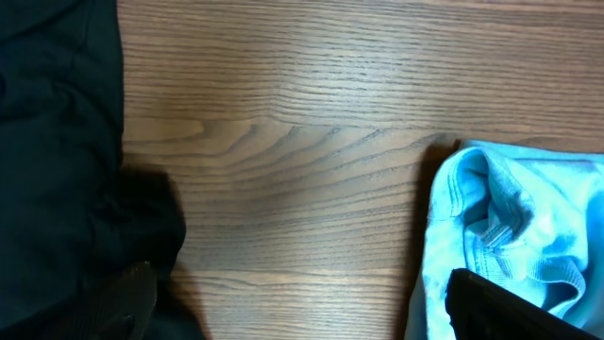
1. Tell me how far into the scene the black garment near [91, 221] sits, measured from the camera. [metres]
~0.205 meters
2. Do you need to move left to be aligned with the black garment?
yes
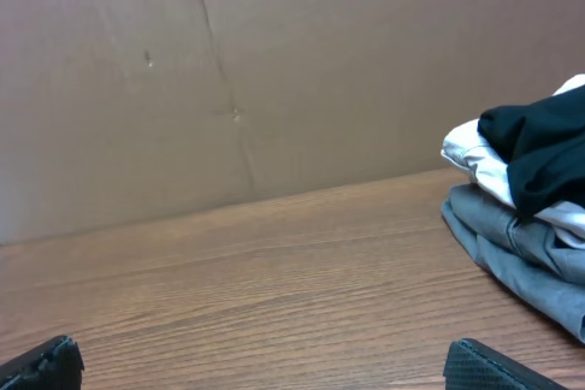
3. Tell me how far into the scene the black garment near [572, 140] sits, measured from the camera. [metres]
~0.323 meters
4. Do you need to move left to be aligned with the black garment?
no
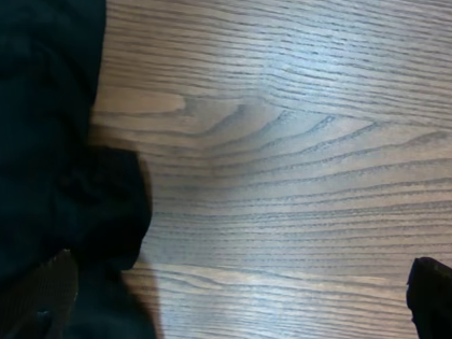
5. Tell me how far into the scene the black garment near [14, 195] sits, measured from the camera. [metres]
~0.207 meters
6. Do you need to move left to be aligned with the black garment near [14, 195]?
yes
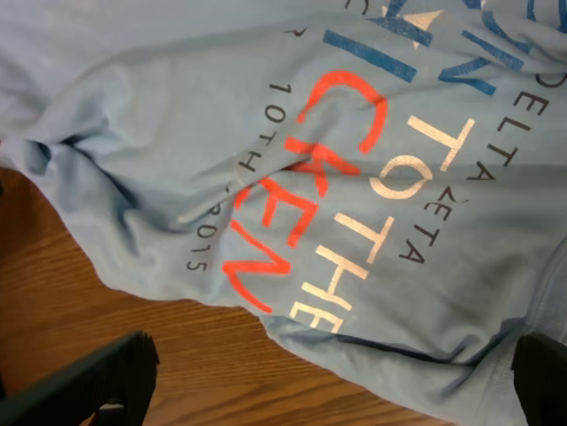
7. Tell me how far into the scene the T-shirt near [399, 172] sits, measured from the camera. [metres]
~0.224 meters
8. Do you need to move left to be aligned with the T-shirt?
no
